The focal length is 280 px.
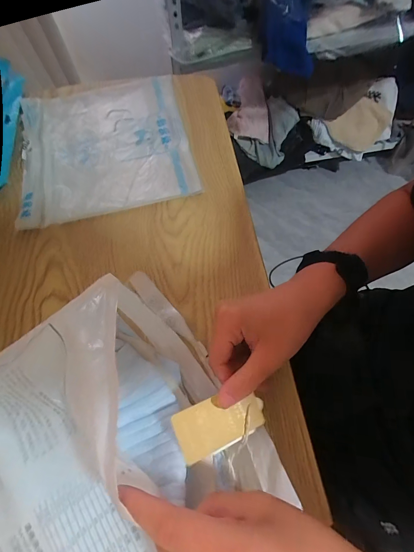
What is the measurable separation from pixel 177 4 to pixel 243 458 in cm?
91.8

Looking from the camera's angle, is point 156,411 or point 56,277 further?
point 56,277

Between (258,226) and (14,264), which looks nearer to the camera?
(14,264)

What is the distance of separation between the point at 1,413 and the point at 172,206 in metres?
0.305

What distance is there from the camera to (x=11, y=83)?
1.726ft

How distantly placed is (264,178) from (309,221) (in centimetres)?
27.5

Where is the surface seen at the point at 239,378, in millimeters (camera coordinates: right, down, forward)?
(27, 85, 234)

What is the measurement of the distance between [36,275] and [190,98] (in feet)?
1.272

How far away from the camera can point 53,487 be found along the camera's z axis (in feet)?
0.764

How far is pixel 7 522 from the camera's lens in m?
0.223

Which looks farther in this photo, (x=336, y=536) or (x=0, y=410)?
(x=0, y=410)

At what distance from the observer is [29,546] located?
0.215 meters

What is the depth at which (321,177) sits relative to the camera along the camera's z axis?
1279 millimetres

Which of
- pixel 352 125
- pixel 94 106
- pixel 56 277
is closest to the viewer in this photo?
pixel 56 277

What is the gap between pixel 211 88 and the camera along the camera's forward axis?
1.622ft

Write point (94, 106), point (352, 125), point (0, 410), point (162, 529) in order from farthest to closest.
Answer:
1. point (352, 125)
2. point (94, 106)
3. point (0, 410)
4. point (162, 529)

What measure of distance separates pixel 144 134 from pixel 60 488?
1.553ft

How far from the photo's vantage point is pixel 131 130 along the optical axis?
1.556 feet

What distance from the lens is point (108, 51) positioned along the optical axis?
118.7 cm

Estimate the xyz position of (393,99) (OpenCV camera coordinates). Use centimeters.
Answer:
(75.5, -71.7, 113.9)

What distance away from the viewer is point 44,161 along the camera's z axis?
0.443 m

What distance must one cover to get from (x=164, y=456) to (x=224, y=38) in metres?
0.923

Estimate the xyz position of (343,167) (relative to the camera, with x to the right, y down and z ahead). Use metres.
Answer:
(0.613, -0.488, 1.266)
